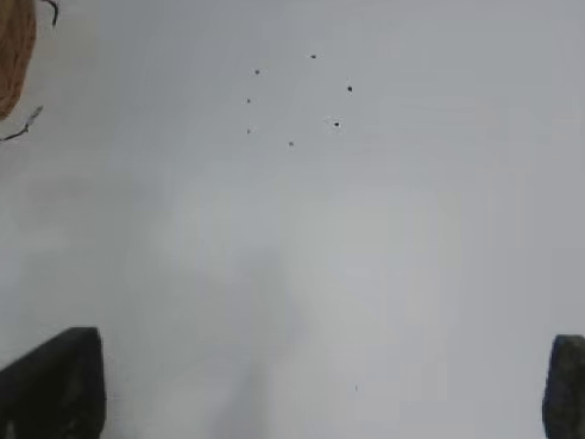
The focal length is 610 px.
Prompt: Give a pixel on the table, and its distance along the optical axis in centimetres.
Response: (x=419, y=243), 37.2 centimeters

